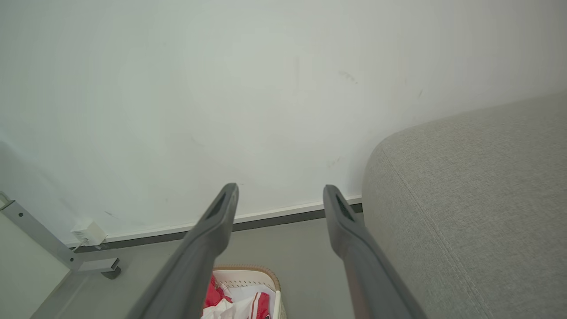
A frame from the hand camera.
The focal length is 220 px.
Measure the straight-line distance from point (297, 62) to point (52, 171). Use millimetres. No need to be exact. Approximately 892 mm.
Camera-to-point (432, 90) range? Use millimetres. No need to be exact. Approximately 499 mm.
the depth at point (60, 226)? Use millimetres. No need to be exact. Approximately 875 mm.
